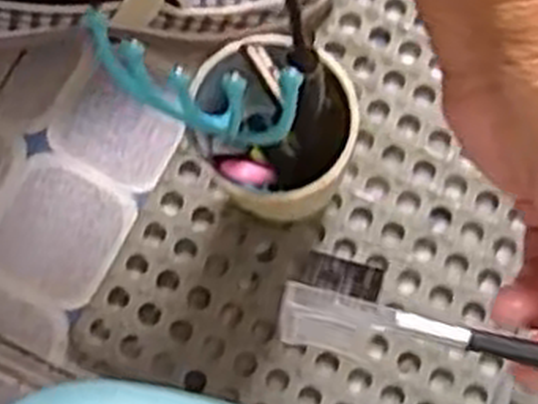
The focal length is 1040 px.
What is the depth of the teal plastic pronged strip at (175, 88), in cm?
43.2
